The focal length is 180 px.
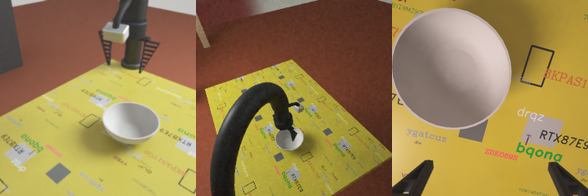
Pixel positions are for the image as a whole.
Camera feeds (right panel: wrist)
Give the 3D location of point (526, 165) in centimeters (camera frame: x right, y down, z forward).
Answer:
(6.3, 11.6, 30.8)

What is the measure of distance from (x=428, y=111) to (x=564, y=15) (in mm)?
229

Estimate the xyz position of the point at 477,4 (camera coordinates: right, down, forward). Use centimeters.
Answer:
(-1.6, -12.5, 23.8)

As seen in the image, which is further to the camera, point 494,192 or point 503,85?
point 494,192

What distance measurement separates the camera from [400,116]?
0.280m

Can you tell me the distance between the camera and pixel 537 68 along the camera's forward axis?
0.861 ft

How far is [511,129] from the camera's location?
0.289 meters

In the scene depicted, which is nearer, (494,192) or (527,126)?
(527,126)

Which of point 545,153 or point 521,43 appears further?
point 545,153

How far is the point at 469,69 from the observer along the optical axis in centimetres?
25.7

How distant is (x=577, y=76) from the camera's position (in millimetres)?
267

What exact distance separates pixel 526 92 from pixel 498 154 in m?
0.116

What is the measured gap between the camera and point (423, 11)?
0.239 meters

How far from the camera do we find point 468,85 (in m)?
0.264

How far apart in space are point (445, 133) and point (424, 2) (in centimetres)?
19.3

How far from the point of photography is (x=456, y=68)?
10.11 inches

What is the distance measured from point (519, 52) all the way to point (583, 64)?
95mm

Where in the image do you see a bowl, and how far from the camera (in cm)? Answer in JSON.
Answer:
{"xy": [450, 68], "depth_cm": 25.7}
